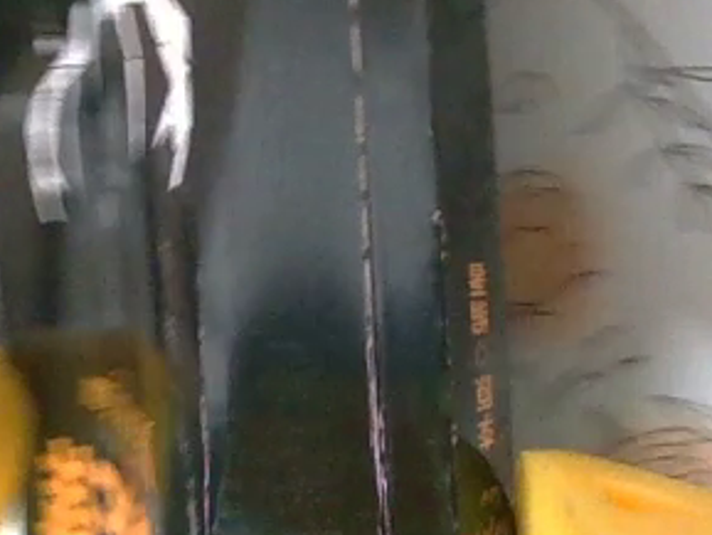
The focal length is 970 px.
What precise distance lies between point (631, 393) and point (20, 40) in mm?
119

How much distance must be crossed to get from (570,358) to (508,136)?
3.0cm

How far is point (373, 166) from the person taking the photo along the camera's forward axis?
8.9 centimetres

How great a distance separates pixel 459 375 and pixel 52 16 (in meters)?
0.103

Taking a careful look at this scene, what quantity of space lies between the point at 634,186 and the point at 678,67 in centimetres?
1.5

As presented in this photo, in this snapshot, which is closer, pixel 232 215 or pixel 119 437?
pixel 232 215

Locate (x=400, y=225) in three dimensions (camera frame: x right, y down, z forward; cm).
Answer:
(0.4, -0.4, 9.0)

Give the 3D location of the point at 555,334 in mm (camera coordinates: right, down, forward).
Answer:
(25, 8, 131)

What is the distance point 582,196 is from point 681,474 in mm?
35

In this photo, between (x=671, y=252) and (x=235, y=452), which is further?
(x=671, y=252)

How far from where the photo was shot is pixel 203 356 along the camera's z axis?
0.096 m

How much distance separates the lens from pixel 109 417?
0.155m

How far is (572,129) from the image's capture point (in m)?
0.125

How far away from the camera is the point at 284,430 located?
9.3cm

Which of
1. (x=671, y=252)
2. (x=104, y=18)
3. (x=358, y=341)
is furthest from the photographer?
(x=104, y=18)

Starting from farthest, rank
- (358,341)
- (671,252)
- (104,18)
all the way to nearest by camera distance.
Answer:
(104,18)
(671,252)
(358,341)

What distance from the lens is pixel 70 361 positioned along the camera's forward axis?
165 mm

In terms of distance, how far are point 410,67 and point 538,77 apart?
4.2 centimetres

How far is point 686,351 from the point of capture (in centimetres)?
12.0

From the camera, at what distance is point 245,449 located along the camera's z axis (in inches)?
3.73

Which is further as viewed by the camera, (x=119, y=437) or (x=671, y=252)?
(x=119, y=437)

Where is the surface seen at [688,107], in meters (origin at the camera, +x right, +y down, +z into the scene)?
(0.038, -0.019, 0.115)

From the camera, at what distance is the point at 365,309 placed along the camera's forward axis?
0.090 meters
